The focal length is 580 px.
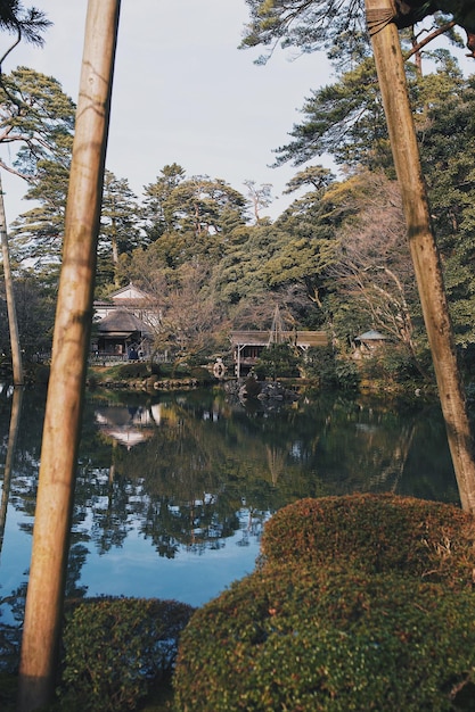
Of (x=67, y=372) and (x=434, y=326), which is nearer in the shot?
(x=67, y=372)

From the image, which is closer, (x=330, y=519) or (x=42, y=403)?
(x=330, y=519)

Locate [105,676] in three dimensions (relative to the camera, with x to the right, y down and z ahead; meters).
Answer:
(-0.56, 1.36, 2.44)

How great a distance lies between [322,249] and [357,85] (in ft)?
68.6

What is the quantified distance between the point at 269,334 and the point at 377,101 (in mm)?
19649

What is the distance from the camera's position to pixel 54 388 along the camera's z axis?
2443mm

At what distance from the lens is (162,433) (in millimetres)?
12438

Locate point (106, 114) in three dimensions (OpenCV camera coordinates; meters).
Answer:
(-0.58, -1.08, 2.56)

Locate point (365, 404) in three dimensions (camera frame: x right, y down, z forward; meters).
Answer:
(4.33, 1.64, 19.52)

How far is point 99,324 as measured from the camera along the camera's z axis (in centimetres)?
3042

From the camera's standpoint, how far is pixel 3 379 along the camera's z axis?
24859mm

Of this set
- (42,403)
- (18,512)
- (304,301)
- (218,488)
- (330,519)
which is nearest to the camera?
(330,519)

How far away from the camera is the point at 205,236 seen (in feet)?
132

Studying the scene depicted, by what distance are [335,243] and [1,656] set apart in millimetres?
25821

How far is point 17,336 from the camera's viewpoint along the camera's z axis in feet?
66.4

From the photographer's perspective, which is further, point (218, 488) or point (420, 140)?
point (420, 140)

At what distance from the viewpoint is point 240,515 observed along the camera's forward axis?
21.7ft

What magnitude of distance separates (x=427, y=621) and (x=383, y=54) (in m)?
3.73

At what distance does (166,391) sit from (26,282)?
9.14 meters

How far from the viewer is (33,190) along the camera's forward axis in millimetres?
19672

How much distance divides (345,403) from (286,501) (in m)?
13.0

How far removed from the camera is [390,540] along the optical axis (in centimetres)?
338

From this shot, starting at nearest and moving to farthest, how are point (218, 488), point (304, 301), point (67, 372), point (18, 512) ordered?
point (67, 372)
point (18, 512)
point (218, 488)
point (304, 301)
